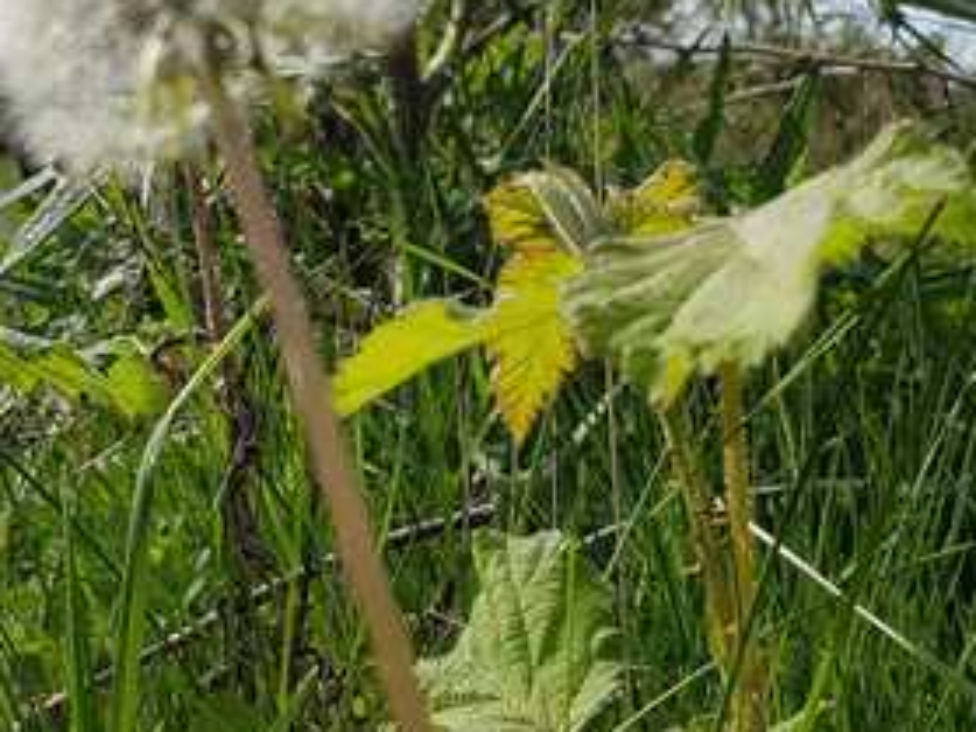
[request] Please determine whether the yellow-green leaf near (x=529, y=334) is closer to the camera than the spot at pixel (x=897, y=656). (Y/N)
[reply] Y.
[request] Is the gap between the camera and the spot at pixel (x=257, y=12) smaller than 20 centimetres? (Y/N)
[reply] N.
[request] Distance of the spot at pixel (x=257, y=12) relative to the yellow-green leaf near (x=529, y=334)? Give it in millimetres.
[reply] 113 millimetres.
